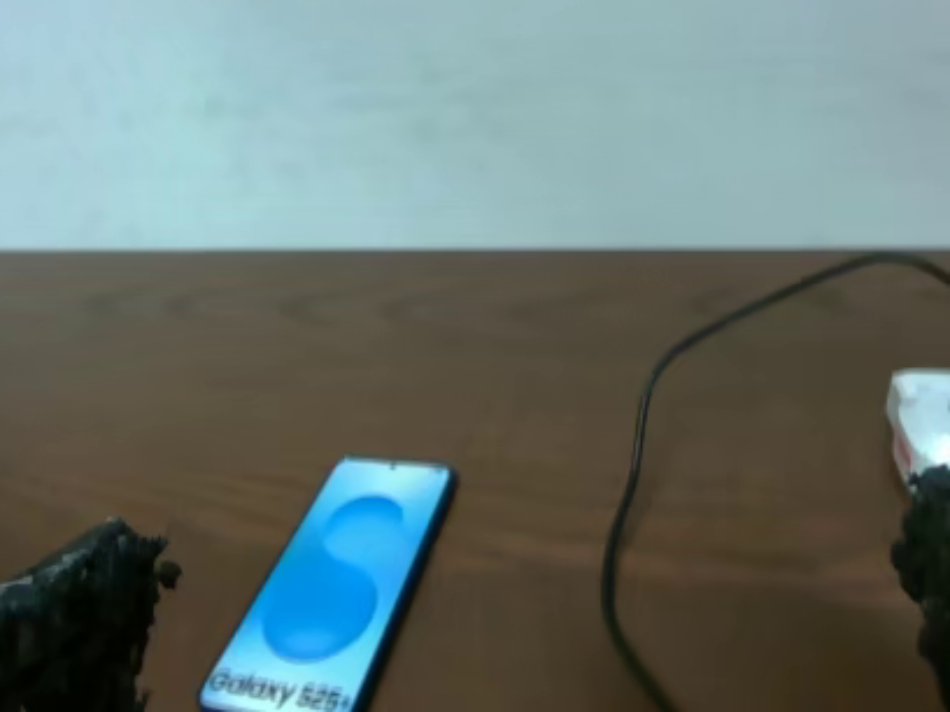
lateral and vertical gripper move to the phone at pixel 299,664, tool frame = 8.8cm left, 21.9cm down
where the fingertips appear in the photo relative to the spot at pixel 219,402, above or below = below
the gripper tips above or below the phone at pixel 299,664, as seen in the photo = above
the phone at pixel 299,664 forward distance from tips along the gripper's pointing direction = 16.2cm
